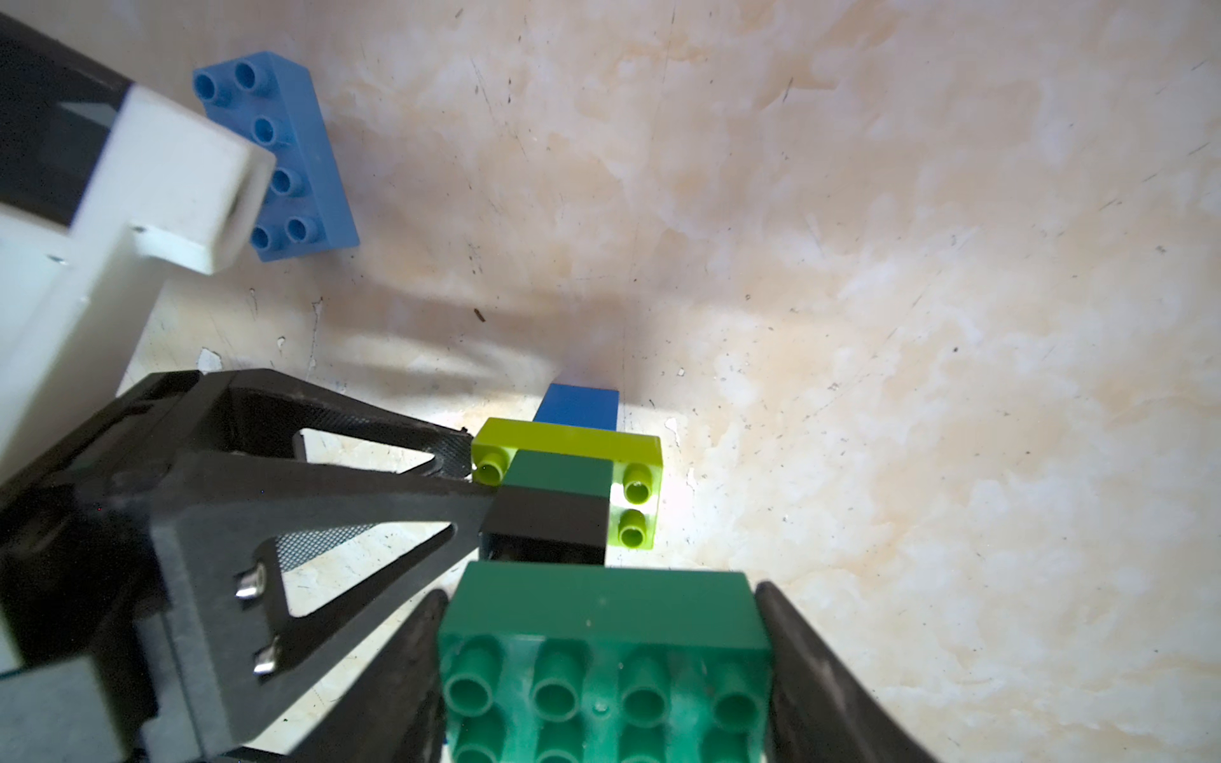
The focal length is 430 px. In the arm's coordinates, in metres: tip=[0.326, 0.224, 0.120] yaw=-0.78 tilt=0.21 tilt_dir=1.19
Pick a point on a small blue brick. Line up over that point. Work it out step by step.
Small blue brick: pixel (256, 91)
Where the gripper would land: (599, 612)
Offset right in the picture ≈ -0.127 m
Offset up in the picture ≈ 0.120 m
Picture right, in the arm's axes = (cos(yaw), sin(yaw)) = (cos(-0.78), sin(-0.78)) = (0.711, -0.703)
Picture up, in the arm's axes = (-sin(yaw), cos(yaw)) = (0.703, 0.711)
Move = offset right * picture right + offset up * picture up = -0.127 * (0.711, -0.703) + 0.120 * (0.703, 0.711) = (-0.006, 0.175) m
Goal = tip + move = (0.326, 0.224) + (-0.006, 0.175) = (0.320, 0.399) m
Distance to move = sqrt((-0.006)^2 + 0.175^2) = 0.175 m
Lined up before moving (within 0.02 m)? 0.175 >= 0.02, so no
